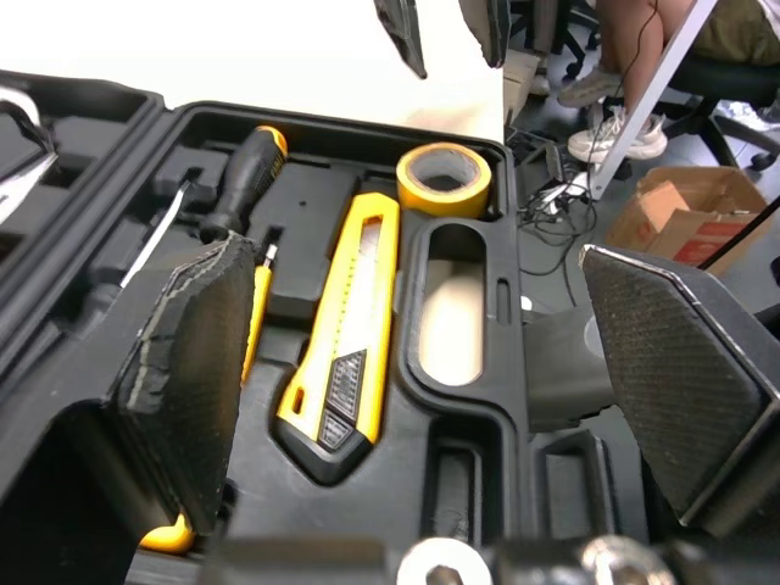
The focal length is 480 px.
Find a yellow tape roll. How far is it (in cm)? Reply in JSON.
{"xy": [443, 176], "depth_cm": 23.6}
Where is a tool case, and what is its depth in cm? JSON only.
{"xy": [458, 468], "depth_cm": 16.9}
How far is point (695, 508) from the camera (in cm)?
6.7
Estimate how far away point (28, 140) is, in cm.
23.8
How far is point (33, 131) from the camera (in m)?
0.24
